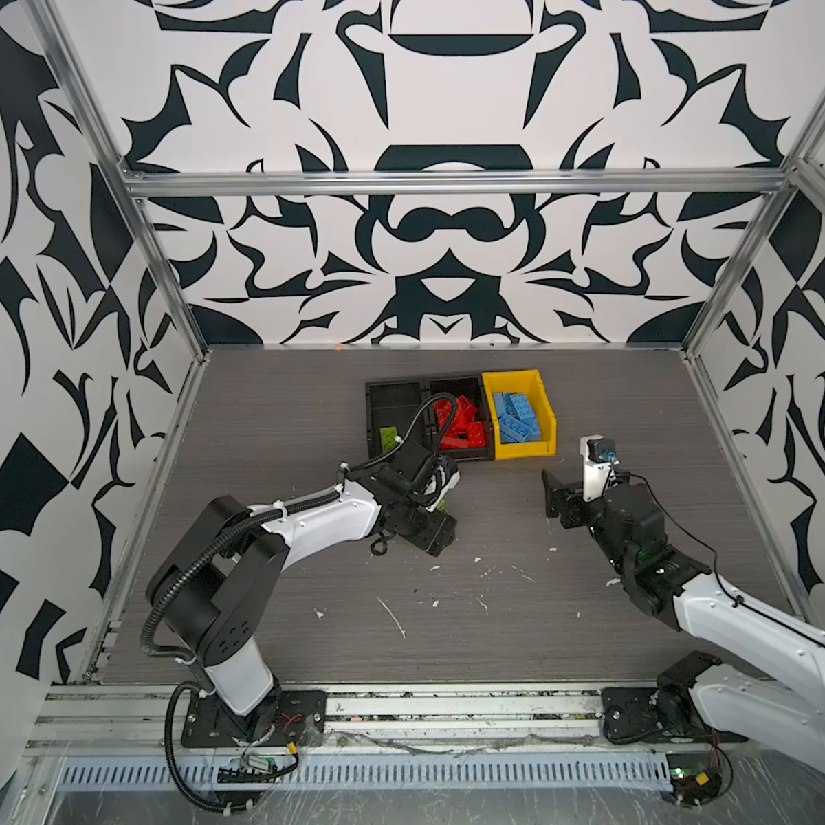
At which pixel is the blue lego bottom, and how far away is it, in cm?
(519, 423), 104.7 cm
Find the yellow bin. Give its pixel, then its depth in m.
(525, 422), 1.060 m
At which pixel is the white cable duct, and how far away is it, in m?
(557, 771), 0.717 m
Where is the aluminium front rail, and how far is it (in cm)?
(70, 721), 76.5 cm
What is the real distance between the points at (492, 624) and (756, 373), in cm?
73.3
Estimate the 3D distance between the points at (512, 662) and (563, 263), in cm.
78.2
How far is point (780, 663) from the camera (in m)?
0.500
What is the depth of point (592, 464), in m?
0.738
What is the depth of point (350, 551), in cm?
92.3
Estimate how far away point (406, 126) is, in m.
0.897
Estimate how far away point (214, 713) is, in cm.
75.2
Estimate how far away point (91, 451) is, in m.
0.894
